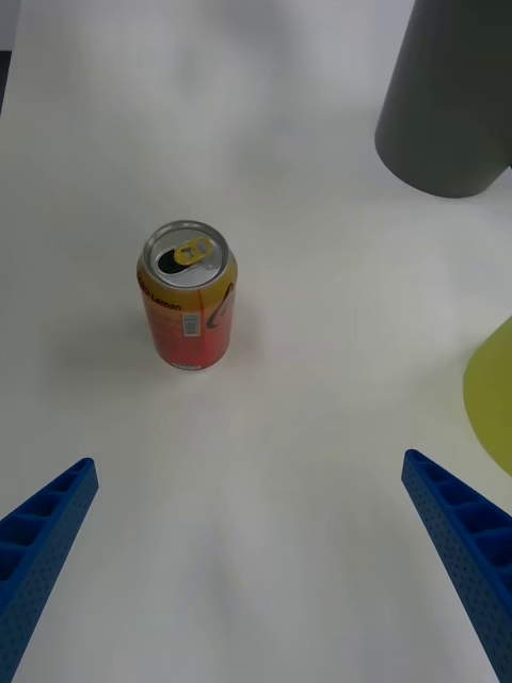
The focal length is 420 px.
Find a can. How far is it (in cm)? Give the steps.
Position in the image: (187, 283)
Opposite edges: (141, 289), (233, 300)
Size in pixels = sqrt((233 - 141)**2 + (300 - 289)**2) = 93 px
True size ~ 6.0 cm
Depth = focal length * true size / size in pixels = 420 * 6.0 / 93 = 27.1 cm
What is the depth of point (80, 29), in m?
0.552
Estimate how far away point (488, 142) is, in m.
0.412
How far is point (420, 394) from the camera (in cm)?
37.1
